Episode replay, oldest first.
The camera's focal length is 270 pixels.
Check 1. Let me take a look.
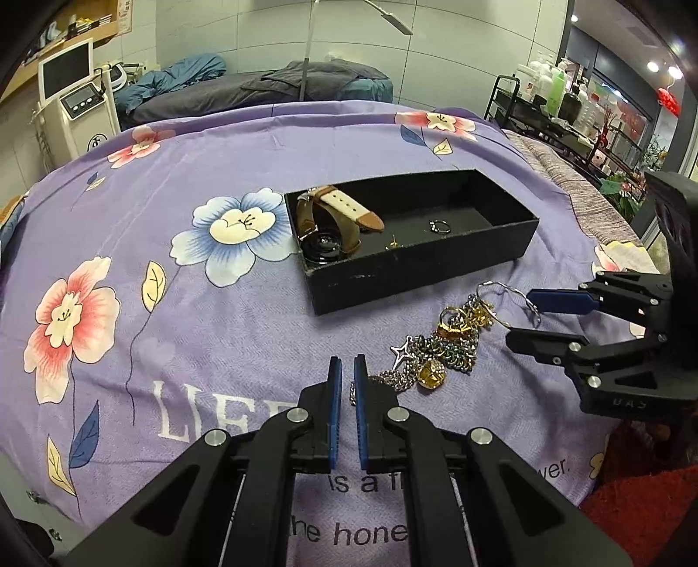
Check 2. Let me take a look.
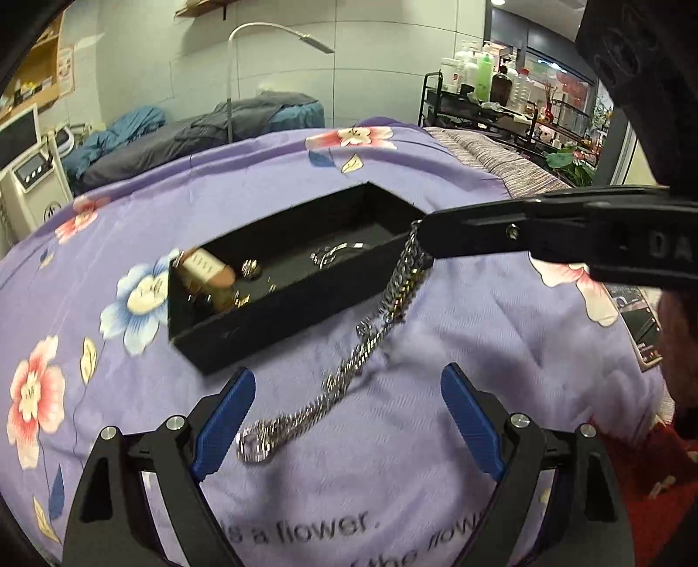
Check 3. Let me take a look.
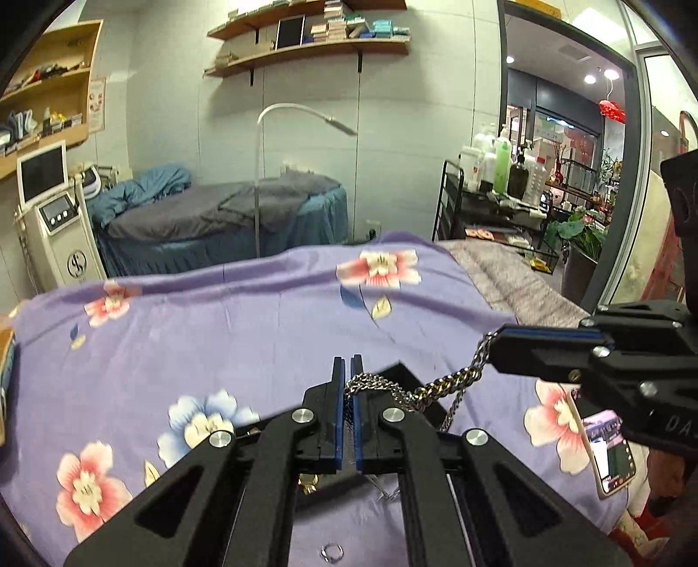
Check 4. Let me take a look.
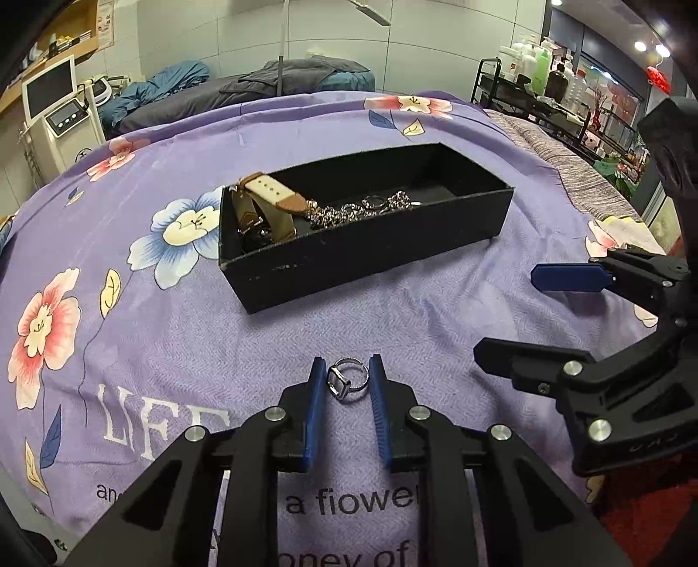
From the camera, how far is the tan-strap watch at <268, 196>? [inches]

5.3 inches

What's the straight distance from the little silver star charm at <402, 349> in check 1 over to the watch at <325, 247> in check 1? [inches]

3.9 inches

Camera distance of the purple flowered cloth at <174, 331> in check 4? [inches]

5.5 inches

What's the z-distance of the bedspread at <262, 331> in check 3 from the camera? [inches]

15.8 inches

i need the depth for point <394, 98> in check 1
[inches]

44.9 inches

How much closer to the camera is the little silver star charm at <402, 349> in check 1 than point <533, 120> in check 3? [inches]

98.8 inches

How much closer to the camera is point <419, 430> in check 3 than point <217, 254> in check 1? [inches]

5.4 inches

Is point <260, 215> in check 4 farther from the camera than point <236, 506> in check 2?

Yep

